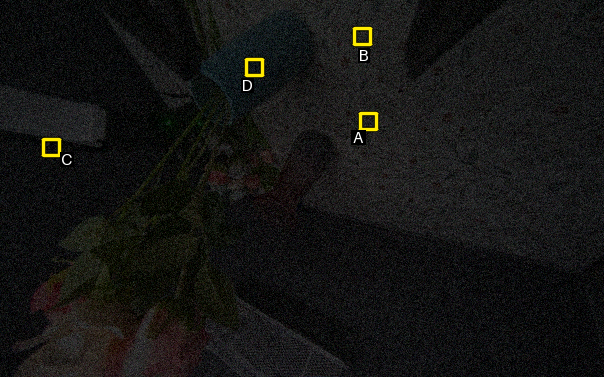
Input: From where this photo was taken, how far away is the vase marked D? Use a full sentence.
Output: The distance from the camera to the vase marked D is 28 cm.
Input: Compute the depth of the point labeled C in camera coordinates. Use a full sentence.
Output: The distance between the lens and the point labeled C is 56 cm.
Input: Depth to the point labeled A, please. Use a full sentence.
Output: The estimated depth of the point labeled A from the camera is 43 cm.
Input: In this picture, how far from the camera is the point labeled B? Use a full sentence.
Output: The range from the camera to the point labeled B is 34 cm.
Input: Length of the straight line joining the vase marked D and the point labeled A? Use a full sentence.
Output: The real-world distance between the vase marked D and the point labeled A is approximately 25 cm.
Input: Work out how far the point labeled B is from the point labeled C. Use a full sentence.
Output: The point labeled B and the point labeled C sit about 80 cm from each other.
